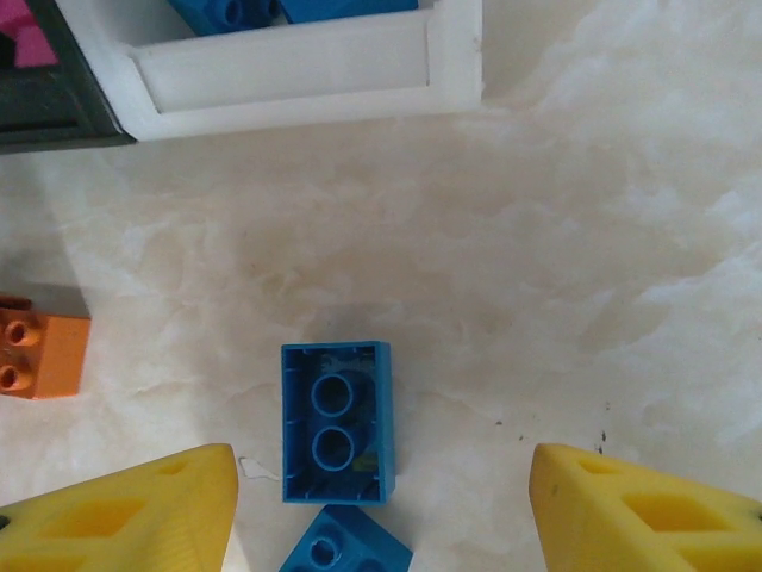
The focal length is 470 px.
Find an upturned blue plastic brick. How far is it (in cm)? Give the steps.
Pixel: (336, 420)
Edge pixels: (337, 344), (339, 504)
Apparent span = √((339 - 337)² + (504 - 344)²) = 160 px
Real span ≈ 4.7 cm
Depth = focal length × real span / apparent span = 470 × 4.7 / 160 = 13.8 cm
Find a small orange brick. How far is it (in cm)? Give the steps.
Pixel: (42, 346)
Edge pixels: (35, 398), (45, 313)
Apparent span = √((45 - 35)² + (398 - 313)²) = 86 px
Real span ≈ 3.1 cm
Depth = focal length × real span / apparent span = 470 × 3.1 / 86 = 16.9 cm
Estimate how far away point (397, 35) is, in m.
0.132
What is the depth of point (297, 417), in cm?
14.6
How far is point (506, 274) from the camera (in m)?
0.160
